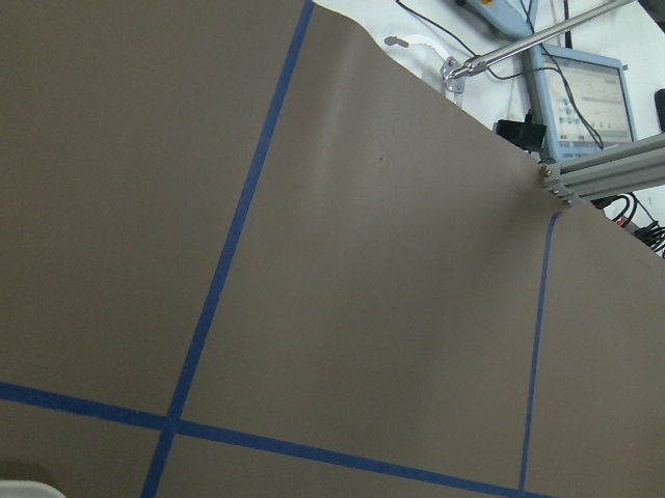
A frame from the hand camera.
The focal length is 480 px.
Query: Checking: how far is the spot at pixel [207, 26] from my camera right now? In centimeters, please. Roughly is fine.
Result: 40
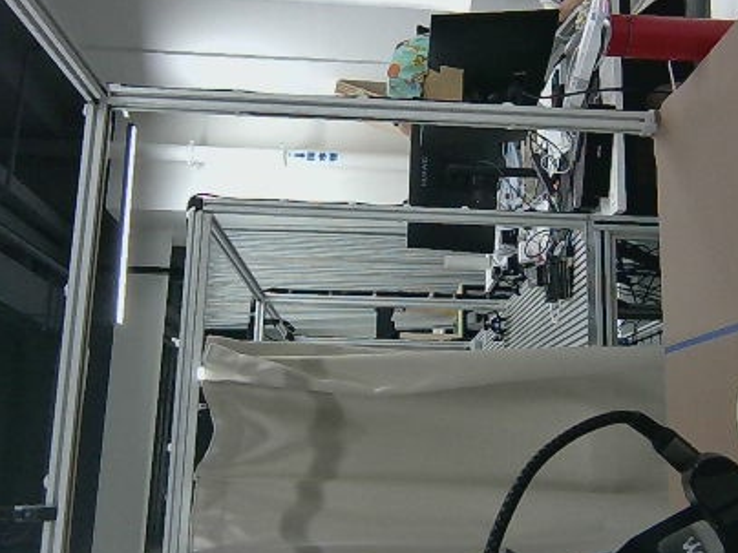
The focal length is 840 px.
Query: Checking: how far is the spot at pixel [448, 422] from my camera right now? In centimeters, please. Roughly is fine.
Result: 186
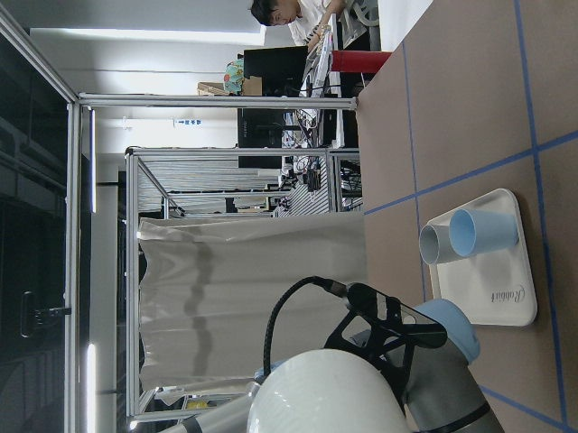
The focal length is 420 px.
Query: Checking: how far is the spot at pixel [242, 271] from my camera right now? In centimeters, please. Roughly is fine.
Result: 187
